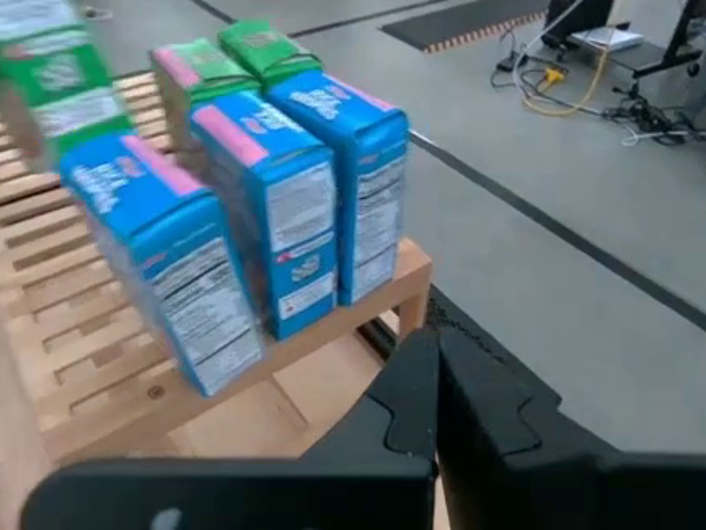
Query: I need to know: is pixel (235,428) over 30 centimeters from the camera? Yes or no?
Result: yes
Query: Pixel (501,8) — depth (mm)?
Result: 3798 millimeters
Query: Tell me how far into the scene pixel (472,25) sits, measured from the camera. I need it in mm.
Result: 3535 millimeters
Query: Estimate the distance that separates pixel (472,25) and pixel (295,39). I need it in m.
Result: 1.212 meters
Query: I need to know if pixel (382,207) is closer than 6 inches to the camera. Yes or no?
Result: no
